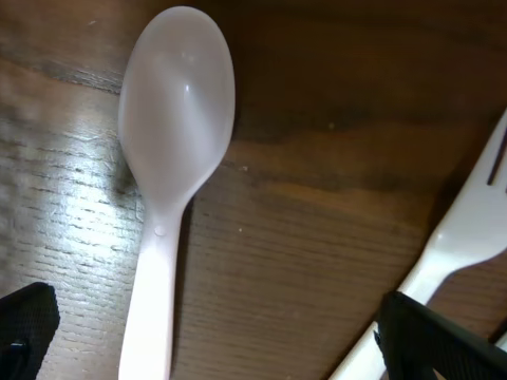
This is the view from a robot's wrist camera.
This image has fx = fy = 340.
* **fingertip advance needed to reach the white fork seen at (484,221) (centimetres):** 2.5
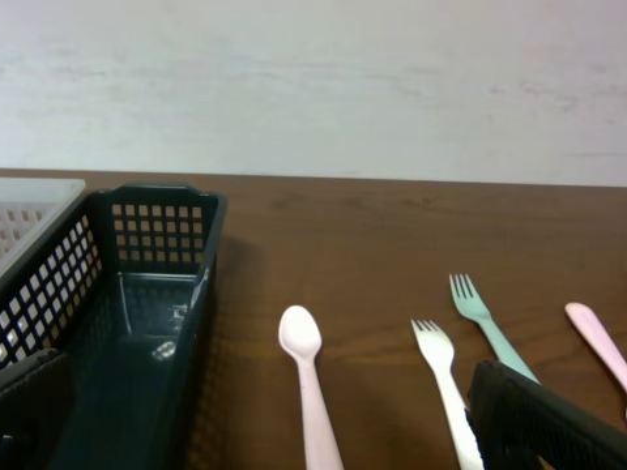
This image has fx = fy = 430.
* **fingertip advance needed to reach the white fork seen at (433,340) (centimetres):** 20.0
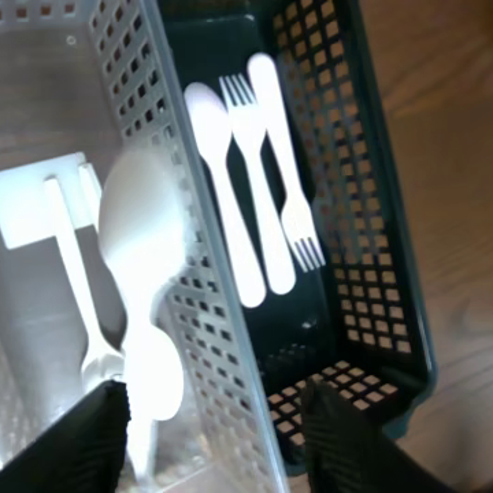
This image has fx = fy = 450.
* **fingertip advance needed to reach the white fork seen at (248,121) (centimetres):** 24.8
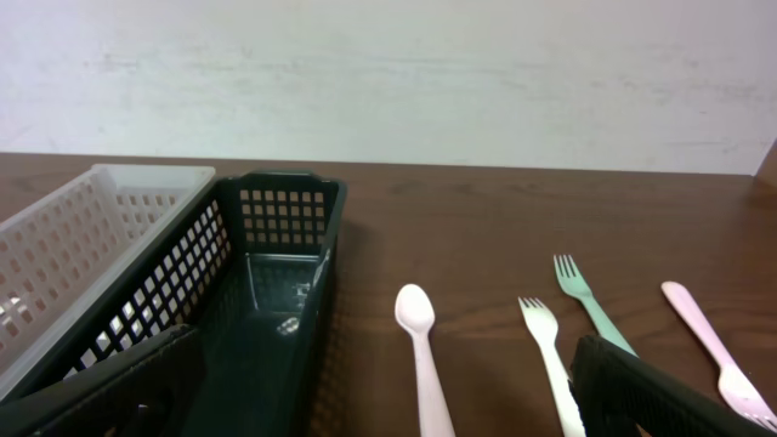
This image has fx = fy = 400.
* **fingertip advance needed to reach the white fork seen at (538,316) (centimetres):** 20.0
